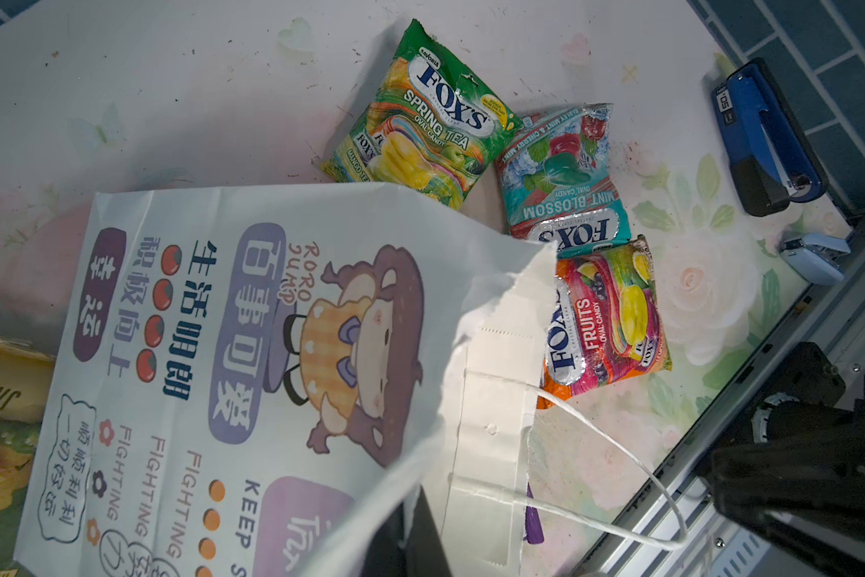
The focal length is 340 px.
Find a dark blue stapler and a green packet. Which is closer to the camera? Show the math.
Dark blue stapler: pixel (776, 167), depth ≈ 36.7 cm
Green packet: pixel (436, 127), depth ≈ 30.8 cm
Compare the depths: 30.8 < 36.7
Closer to the camera: green packet
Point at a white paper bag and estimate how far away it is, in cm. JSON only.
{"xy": [274, 316], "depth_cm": 13.6}
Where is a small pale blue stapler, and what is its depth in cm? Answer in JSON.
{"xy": [806, 262], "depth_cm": 38.7}
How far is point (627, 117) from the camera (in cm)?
38.4
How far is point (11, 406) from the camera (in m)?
0.231
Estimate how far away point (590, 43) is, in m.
0.383
